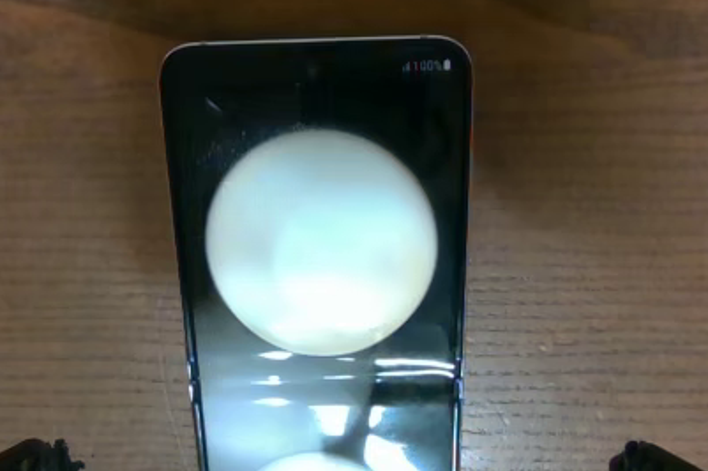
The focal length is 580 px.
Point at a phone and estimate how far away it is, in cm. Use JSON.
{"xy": [318, 124], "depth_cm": 13.0}
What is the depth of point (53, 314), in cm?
15.2
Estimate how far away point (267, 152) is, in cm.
13.2
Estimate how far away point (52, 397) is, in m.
0.16
